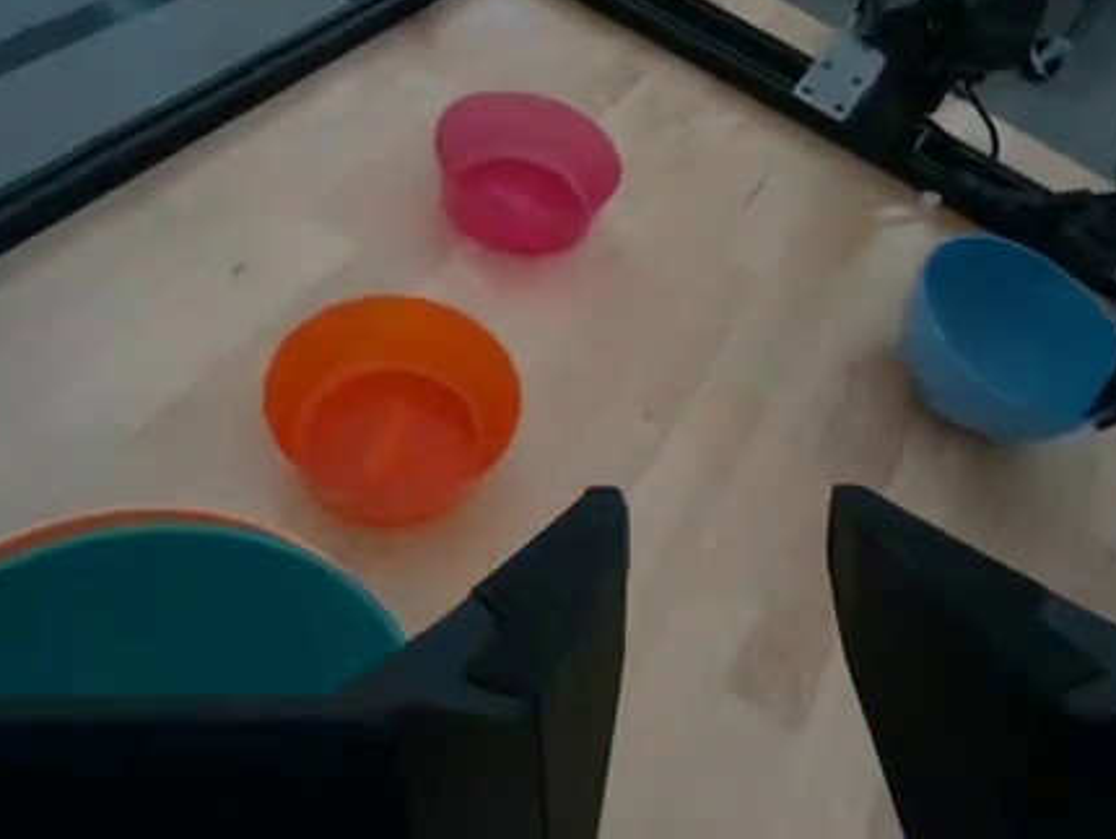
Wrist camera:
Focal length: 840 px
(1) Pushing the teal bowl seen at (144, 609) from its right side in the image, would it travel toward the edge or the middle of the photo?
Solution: the edge
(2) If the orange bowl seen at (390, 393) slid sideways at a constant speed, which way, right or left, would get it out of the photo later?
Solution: right
